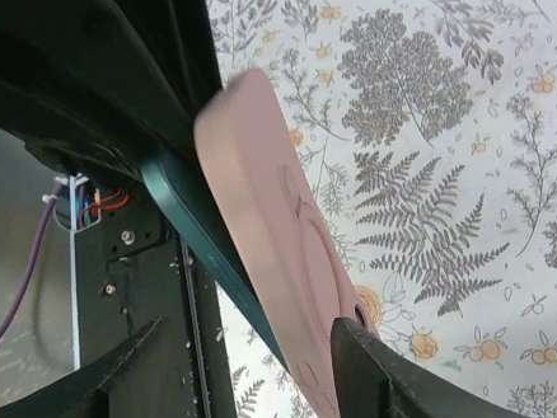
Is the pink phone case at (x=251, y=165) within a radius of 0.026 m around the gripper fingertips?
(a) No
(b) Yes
a
